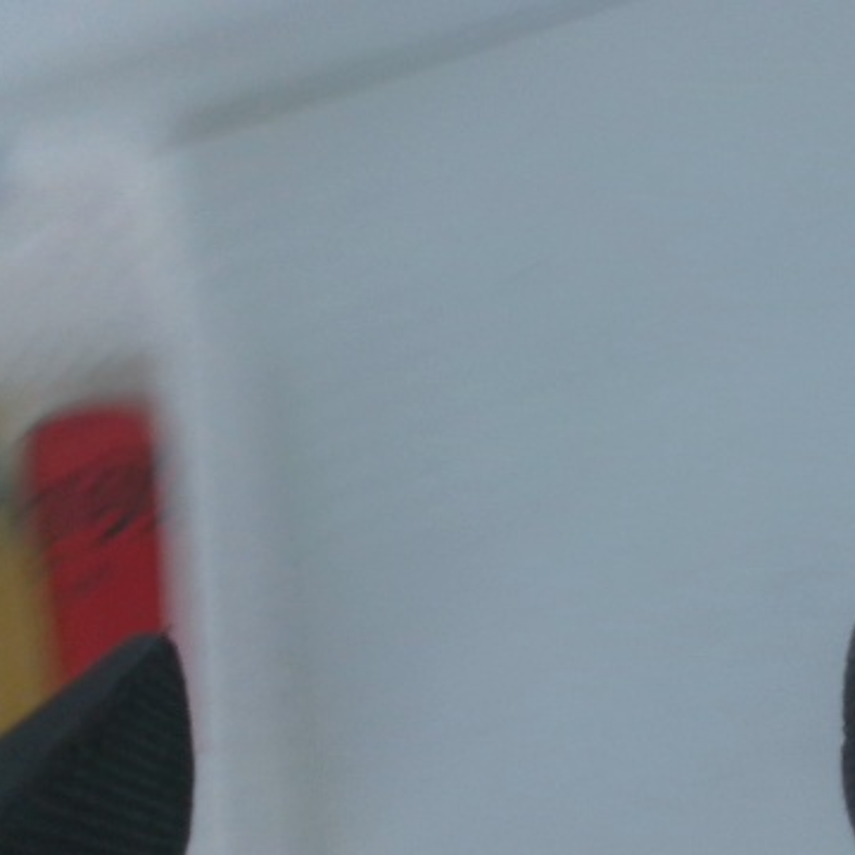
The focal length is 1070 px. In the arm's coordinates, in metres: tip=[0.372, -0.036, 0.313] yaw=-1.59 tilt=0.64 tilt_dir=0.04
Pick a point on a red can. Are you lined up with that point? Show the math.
Red can: pixel (96, 535)
Going straight down, the gripper lands at: (538, 722)
Gap right in the image ≈ -0.163 m
Gap up in the image ≈ 0.072 m
Image right, in the arm's axes = (cos(yaw), sin(yaw)) = (cos(-1.59), sin(-1.59)) = (-0.019, -1.000)
Image up, in the arm's axes = (-sin(yaw), cos(yaw)) = (1.000, -0.019)
Move = gap right × image right + gap up × image up = -0.163 × (-0.019, -1.000) + 0.072 × (1.000, -0.019) = (0.075, 0.162) m
Target = tip + move = (0.372, -0.036) + (0.075, 0.162) = (0.447, 0.126) m
Distance to move = √(0.075² + 0.162²) = 0.179 m
Lined up (within 0.02 m)? 0.179 ≥ 0.02, so no
